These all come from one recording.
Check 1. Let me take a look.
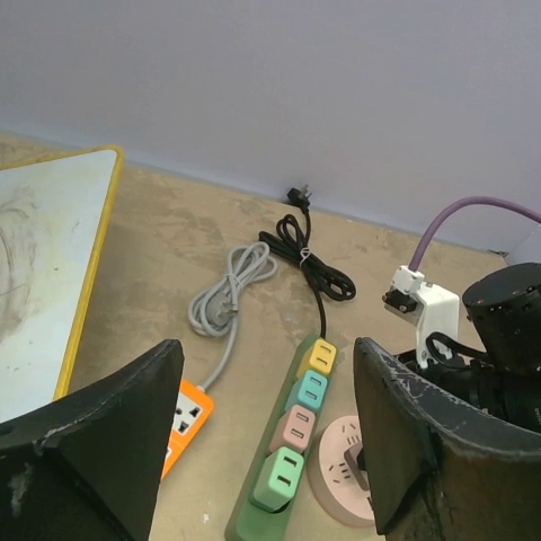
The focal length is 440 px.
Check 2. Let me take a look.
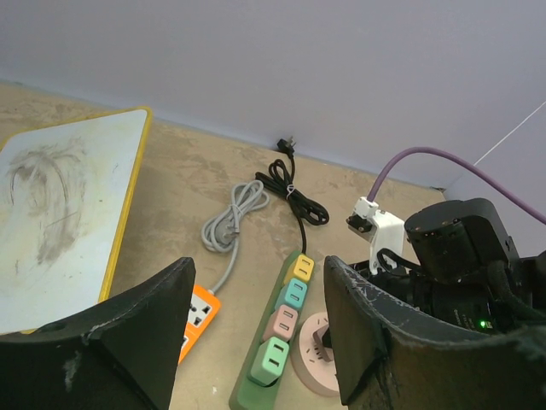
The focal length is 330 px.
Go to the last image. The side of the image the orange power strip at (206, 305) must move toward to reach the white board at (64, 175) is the left.
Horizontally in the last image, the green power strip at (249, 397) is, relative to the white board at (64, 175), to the right.
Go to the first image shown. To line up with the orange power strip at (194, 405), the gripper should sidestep left.
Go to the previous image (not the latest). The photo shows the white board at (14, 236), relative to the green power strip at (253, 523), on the left.
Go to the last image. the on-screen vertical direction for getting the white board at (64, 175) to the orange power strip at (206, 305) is down
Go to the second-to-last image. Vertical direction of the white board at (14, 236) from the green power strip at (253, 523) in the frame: up
